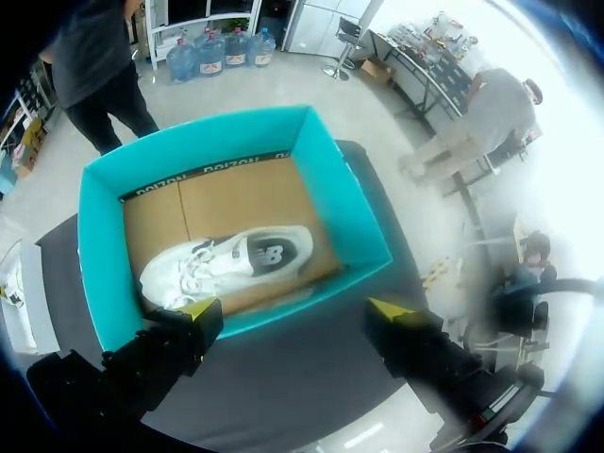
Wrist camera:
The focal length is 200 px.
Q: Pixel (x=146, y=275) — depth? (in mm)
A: 248 mm or so.
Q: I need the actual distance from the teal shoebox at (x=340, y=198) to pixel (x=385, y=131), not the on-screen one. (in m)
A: I'd say 2.002 m.
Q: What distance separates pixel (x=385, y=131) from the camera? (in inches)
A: Close to 71.2 in.
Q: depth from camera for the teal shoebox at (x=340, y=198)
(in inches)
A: Roughly 12.6 in from the viewpoint.
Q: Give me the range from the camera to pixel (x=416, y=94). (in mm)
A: Roughly 1986 mm from the viewpoint.
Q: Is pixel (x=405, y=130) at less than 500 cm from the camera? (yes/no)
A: Yes.
